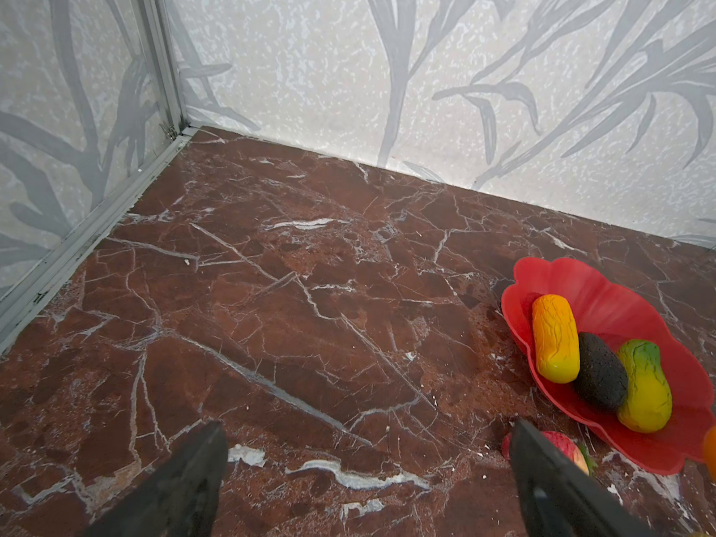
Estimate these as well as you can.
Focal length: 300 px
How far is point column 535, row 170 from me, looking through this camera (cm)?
59.1 centimetres
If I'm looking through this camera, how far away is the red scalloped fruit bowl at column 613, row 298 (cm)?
41.6 centimetres
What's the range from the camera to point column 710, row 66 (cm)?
45.1 centimetres
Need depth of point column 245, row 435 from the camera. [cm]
26.6 centimetres
